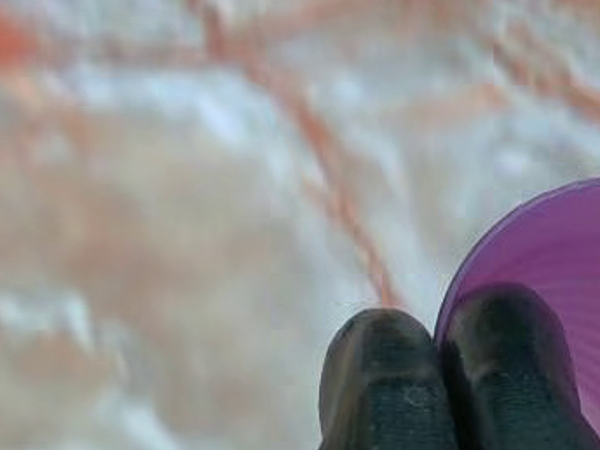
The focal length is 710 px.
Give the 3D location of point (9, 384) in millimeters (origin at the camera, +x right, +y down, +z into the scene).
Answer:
(-102, 57, 255)

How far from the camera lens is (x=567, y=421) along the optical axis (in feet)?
0.210

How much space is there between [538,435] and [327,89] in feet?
1.164

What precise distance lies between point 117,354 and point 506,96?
0.278 metres

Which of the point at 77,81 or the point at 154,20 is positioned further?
the point at 154,20

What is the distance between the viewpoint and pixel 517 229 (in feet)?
0.383

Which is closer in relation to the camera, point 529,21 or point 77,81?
point 77,81

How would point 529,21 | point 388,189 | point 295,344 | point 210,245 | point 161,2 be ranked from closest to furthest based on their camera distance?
point 295,344, point 210,245, point 388,189, point 161,2, point 529,21

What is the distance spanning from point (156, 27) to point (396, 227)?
7.70 inches

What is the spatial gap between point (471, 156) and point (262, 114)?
0.114 metres

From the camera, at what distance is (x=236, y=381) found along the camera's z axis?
0.868 ft

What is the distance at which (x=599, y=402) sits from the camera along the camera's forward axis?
0.139 meters

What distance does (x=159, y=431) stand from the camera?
0.811 ft

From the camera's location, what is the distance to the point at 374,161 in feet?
1.196

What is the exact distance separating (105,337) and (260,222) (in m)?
0.089

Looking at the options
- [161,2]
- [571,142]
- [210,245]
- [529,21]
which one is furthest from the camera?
[529,21]

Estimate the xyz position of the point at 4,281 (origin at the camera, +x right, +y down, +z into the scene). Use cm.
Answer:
(-11.5, 2.3, 28.7)

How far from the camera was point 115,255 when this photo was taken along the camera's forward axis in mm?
302

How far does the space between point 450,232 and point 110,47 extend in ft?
0.704

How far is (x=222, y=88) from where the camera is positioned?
393 millimetres

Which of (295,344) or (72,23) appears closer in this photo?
(295,344)

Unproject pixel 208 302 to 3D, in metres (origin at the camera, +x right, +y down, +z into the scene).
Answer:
(-0.037, 0.032, 0.289)

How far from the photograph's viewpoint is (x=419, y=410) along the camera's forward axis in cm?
6.8
